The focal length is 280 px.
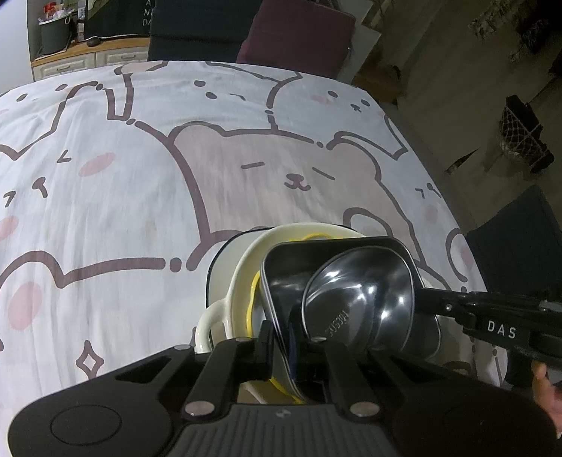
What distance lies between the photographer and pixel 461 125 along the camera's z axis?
2050mm

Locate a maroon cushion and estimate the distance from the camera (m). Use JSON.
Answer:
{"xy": [298, 29], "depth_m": 1.528}

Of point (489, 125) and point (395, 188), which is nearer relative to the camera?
point (395, 188)

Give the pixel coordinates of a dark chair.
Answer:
[200, 22]

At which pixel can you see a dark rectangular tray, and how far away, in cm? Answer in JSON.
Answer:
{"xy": [320, 254], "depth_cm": 18.5}

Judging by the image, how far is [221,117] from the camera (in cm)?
39.3

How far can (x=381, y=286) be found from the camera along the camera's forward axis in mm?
184

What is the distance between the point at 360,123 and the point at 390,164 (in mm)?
110

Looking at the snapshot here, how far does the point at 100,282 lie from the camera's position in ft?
0.721

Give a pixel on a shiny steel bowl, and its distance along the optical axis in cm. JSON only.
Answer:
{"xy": [358, 295], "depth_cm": 18.2}

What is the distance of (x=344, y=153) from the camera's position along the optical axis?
443mm

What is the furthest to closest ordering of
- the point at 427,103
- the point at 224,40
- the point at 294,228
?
the point at 427,103
the point at 224,40
the point at 294,228

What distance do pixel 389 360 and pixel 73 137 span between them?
420 millimetres

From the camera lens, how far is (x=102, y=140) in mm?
304

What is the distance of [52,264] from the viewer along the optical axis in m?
0.208

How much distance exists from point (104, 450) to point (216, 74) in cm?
54.5

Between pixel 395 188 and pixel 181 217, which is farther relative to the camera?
pixel 395 188

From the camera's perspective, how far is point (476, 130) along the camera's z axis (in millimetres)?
1905

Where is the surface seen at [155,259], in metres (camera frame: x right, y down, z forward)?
(-0.122, 0.028, 0.252)

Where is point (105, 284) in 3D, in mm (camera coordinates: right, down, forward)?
(-164, 47, 221)

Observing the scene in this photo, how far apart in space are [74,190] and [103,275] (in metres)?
0.118

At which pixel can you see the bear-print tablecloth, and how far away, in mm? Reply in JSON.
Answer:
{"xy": [133, 195], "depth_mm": 279}
